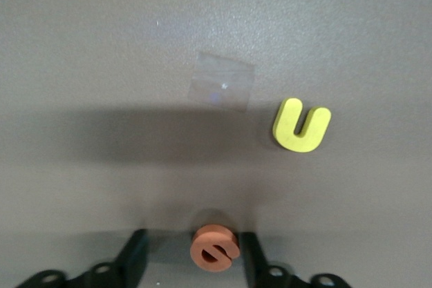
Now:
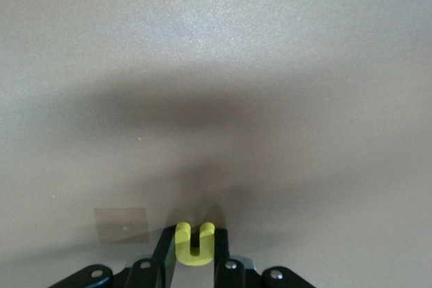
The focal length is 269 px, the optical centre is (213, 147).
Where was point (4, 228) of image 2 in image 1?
[85, 52]
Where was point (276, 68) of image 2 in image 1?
out of view
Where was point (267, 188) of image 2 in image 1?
[399, 81]
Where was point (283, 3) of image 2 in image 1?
out of view
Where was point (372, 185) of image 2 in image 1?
out of view
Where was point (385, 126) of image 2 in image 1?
out of view
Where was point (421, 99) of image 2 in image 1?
out of view
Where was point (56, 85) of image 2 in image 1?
out of view
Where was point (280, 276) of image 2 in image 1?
on the gripper
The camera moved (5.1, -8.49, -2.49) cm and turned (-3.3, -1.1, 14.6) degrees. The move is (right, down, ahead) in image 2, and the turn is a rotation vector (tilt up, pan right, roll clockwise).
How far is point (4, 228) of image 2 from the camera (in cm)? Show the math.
Match in image 1: (85, 52)
Lens distortion: small
Without the rotation = (85, 52) rotated by (3.3, 1.1, -14.6) degrees = (67, 71)
Parallax in y = 71 - 228 = -157 px
Pixels from centre = 71 - 147 = -76 px
Depth = (focal length * move down - pixels from centre * move ahead) / parallax = (269 * (-8.49) - (-76) * (-2.49)) / (-157) = (-2283.81 - 189.24) / (-157) = -2473.05 / (-157) = 15.8 cm
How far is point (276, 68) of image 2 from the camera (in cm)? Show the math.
Match in image 1: out of view, so can't triangulate
Depth by eye ≈ 13.2 cm
